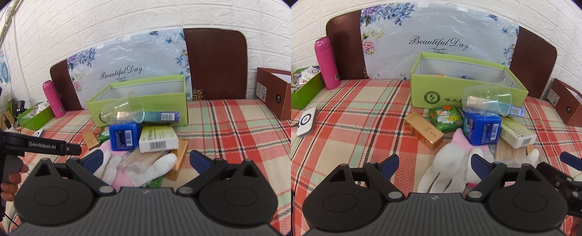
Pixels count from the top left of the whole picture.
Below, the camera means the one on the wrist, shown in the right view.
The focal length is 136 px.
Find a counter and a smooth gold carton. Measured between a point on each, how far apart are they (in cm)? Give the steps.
Counter: pixel (363, 116), depth ≈ 28.5 cm
Smooth gold carton: pixel (425, 131), depth ≈ 24.5 cm
Offset across the image ≈ 15.2 cm
Depth offset = 28.5 − 24.5 = 4.0 cm
Total distance = √(offset across the image² + depth offset²) = √(15.2² + 4.0²) = 15.7 cm
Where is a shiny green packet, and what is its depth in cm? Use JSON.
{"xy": [445, 118], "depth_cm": 27.7}
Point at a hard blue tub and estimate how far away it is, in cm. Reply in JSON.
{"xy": [482, 129], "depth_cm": 21.8}
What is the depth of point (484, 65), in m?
0.375
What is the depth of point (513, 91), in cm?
26.4
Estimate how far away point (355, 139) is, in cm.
24.1
